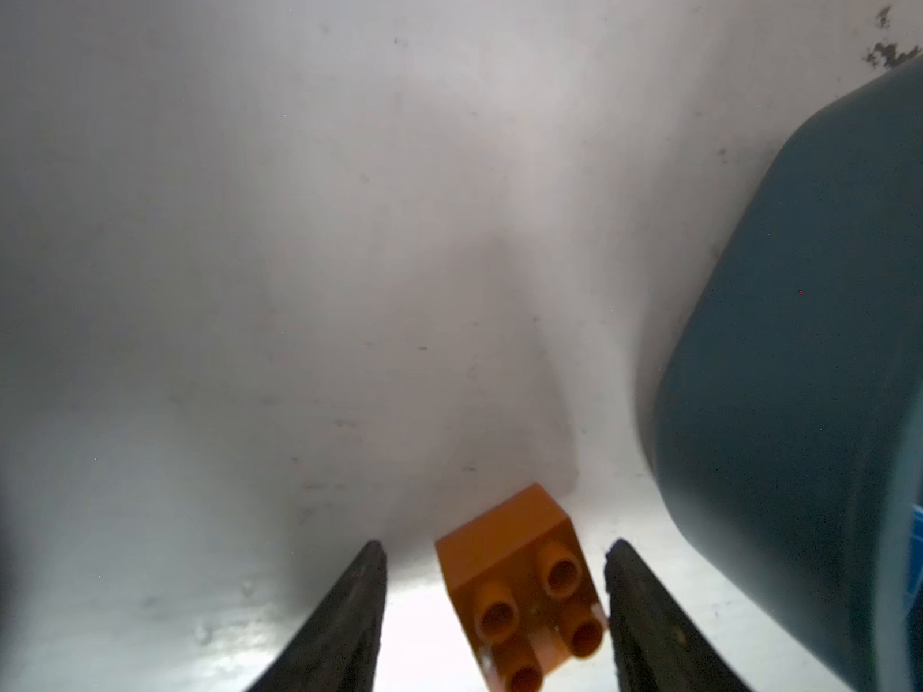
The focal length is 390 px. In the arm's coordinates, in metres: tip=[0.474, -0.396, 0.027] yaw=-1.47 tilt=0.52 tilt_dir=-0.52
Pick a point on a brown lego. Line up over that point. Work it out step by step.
Brown lego: pixel (521, 589)
Spot straight below the gripper: (491, 562)
Error right in the picture: about 0.004 m
Error up in the picture: about -0.001 m
Picture right, in the arm's axes = (cos(yaw), sin(yaw)) = (cos(-1.47), sin(-1.47)) = (0.101, -0.995)
Picture up, in the arm's axes = (-sin(yaw), cos(yaw)) = (0.995, 0.101)
Move = error right * picture right + error up * picture up = 0.004 * (0.101, -0.995) + (-0.001) * (0.995, 0.101) = (-0.001, -0.004) m
New position = tip + move = (0.474, -0.396) + (-0.001, -0.004) = (0.473, -0.400) m
Length of the move = sqrt((-0.001)^2 + (-0.004)^2) = 0.004 m
Lined up to begin with (within 0.02 m)? 0.004 < 0.02, so yes
